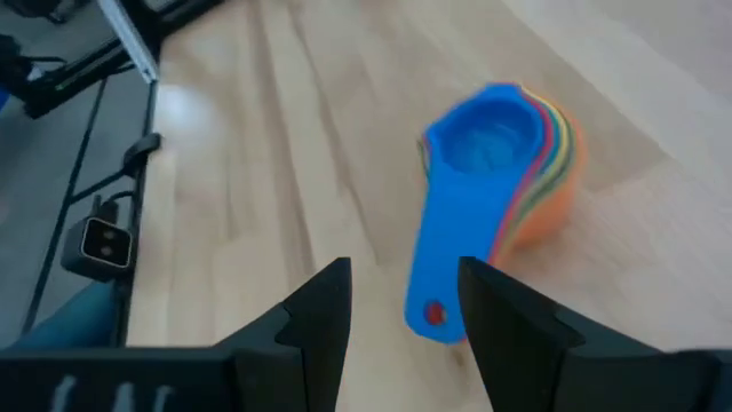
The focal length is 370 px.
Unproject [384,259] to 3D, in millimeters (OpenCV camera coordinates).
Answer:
(11, 35, 252)

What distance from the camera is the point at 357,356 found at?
22.7 cm

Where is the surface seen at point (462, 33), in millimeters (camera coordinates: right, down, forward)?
(84, -156, 330)

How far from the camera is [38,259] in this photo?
1.907 metres

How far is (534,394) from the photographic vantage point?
0.066 meters

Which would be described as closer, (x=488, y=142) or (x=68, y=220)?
(x=488, y=142)

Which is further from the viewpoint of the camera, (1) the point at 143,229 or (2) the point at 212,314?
(1) the point at 143,229

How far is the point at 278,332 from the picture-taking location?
63mm

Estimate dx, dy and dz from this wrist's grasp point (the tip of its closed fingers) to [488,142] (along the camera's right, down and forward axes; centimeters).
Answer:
(5.4, -5.4, 9.0)

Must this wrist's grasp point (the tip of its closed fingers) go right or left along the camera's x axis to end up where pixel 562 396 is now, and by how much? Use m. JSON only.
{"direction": "right", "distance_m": 0.020}

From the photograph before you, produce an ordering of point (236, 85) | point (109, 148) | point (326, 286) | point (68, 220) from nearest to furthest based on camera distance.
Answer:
point (326, 286) < point (236, 85) < point (68, 220) < point (109, 148)

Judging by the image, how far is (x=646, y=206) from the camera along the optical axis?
0.672ft

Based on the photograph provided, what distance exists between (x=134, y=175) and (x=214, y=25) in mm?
259

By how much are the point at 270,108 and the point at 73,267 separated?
0.746 feet

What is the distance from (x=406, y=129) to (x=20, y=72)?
681mm

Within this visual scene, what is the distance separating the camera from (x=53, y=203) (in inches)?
84.53

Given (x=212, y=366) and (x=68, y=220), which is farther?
(x=68, y=220)

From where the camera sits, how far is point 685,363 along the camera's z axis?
3.8 cm

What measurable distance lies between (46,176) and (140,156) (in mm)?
2625

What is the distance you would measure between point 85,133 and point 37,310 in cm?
130.9

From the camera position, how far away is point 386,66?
0.350 metres

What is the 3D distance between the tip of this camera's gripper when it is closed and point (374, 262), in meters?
0.146

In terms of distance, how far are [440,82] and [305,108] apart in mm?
134

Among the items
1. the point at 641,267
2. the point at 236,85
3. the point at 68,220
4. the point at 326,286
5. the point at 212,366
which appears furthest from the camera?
the point at 68,220

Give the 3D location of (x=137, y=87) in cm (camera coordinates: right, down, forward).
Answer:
(-35.0, -18.2, 55.5)

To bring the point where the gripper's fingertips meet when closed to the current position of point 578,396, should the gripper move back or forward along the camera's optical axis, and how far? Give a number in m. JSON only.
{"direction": "back", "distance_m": 0.055}

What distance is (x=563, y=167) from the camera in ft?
0.565
